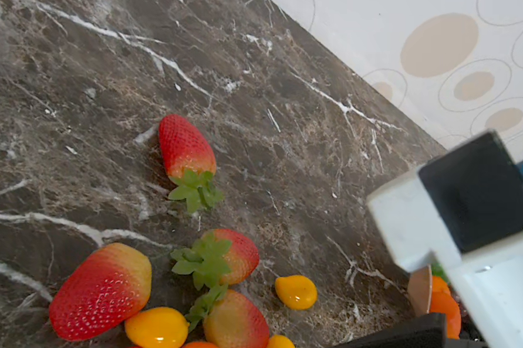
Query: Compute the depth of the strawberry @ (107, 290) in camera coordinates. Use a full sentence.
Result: The strawberry @ (107, 290) has a depth from the camera of 21.4 cm.
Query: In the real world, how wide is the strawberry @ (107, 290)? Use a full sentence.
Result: The width across the strawberry @ (107, 290) works out to 3.8 cm.
